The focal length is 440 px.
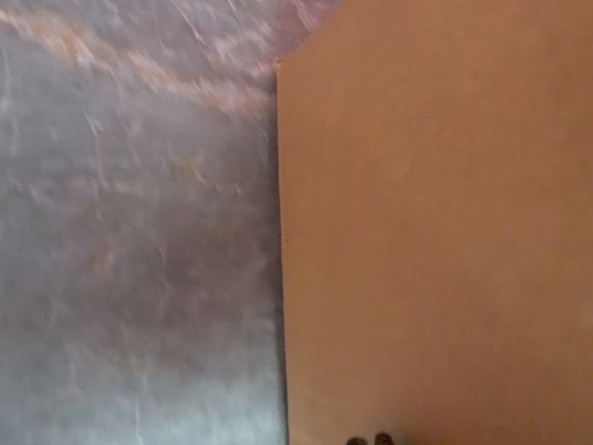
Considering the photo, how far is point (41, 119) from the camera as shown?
0.137 metres

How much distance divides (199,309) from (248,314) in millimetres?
16

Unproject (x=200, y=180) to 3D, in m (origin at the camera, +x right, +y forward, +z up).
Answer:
(-0.030, 0.151, 0.013)

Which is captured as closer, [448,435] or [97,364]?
[448,435]

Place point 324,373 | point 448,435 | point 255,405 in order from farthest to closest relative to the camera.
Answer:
point 255,405
point 324,373
point 448,435

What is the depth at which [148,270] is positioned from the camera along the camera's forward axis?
14.3cm

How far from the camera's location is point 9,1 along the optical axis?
13.6cm

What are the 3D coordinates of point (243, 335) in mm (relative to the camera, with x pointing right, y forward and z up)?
(-16, 152, -35)

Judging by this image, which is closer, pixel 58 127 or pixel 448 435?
pixel 448 435

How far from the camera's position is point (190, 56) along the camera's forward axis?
15.3cm

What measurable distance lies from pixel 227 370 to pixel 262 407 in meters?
0.017

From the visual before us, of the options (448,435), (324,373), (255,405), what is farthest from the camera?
(255,405)

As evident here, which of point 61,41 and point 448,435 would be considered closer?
point 448,435

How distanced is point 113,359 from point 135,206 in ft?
0.137

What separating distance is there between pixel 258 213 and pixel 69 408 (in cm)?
7.4

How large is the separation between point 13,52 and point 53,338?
0.075 m

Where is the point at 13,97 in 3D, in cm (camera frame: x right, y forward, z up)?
(-7.6, 13.5, 3.2)

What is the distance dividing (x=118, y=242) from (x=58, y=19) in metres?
0.063

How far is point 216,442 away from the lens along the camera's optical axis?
14.6cm

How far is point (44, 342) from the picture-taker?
132 mm

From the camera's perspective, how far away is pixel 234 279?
152mm

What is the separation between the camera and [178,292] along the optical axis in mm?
146

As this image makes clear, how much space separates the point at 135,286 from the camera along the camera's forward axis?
0.141 m
